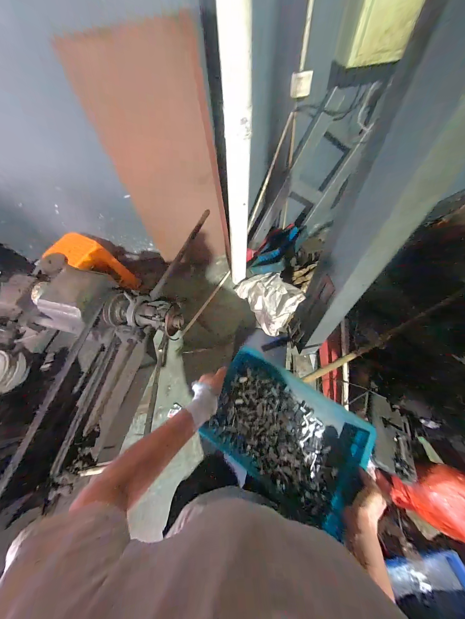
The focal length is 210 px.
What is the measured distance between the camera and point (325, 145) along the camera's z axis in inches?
52.03

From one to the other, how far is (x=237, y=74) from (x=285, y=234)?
40.08 inches

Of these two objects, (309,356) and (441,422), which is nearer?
(441,422)

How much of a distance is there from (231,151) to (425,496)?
167.5 centimetres

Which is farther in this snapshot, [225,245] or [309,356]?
[225,245]

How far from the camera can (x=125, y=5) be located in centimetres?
112.7

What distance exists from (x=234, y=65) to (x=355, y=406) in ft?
5.13

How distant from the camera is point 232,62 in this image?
731 mm

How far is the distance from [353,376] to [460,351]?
0.58 meters

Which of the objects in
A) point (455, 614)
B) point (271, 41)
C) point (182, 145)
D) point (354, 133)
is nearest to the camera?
point (455, 614)

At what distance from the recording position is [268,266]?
1.50m

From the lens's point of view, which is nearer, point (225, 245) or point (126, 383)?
point (126, 383)

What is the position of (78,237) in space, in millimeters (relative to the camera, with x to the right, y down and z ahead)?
(-966, -456, 1326)

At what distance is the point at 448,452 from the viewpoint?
3.155ft

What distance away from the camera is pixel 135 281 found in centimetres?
171.1

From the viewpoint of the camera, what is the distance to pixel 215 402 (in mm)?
438

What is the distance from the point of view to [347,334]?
1295 millimetres

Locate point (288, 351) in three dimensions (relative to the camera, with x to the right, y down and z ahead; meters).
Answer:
(0.374, 0.281, 1.421)

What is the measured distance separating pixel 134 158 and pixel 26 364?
1.51 m

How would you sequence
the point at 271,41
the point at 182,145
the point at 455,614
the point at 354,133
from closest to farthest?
the point at 455,614
the point at 271,41
the point at 354,133
the point at 182,145

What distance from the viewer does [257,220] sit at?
163.3 centimetres

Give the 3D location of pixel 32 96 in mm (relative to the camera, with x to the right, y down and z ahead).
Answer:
(-1079, -1151, 1136)

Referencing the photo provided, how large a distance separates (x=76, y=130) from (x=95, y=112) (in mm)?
163
